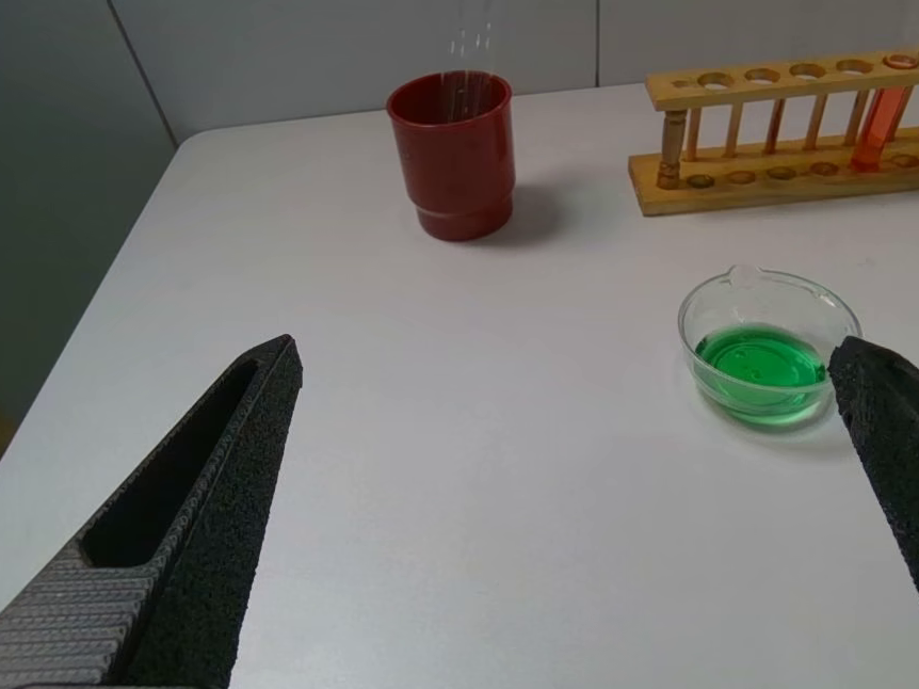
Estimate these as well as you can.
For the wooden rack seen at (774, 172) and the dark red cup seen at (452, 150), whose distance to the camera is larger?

The wooden rack, by depth.

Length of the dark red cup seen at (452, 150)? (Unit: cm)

I'd guess 11.4 centimetres.

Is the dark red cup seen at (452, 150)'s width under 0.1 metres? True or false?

True.

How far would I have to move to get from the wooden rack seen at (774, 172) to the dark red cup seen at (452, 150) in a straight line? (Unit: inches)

Approximately 9.3 inches.

